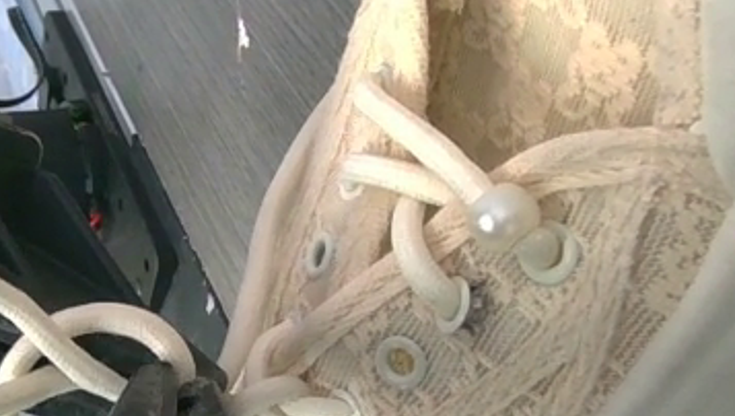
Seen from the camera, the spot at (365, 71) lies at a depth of 15.9 centimeters.
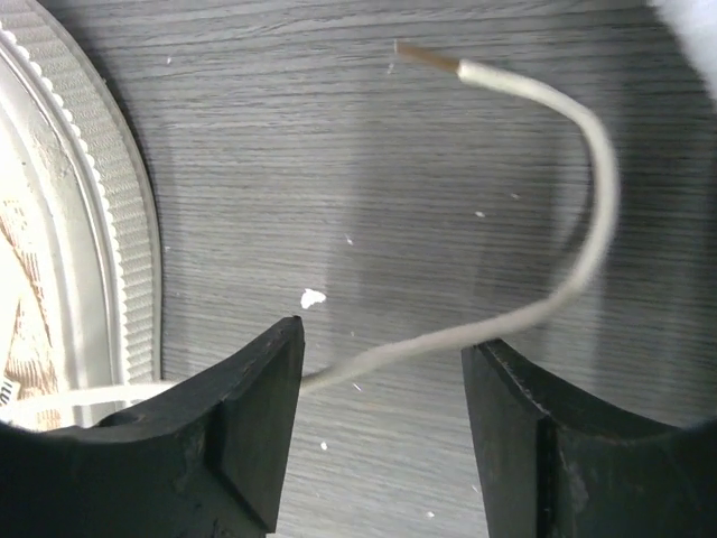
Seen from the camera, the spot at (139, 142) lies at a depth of 18.5 centimeters.
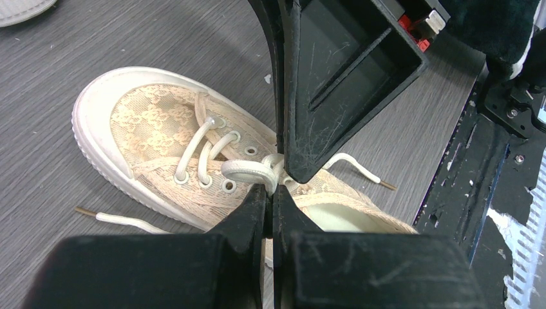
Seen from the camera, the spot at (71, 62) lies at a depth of 22.9 centimeters.
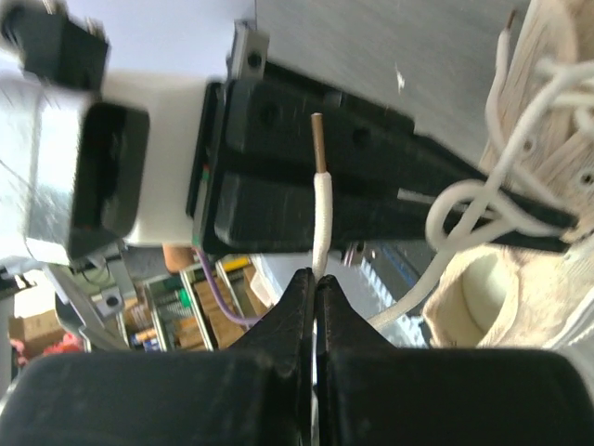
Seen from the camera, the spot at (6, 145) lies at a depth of 9.4 centimeters.
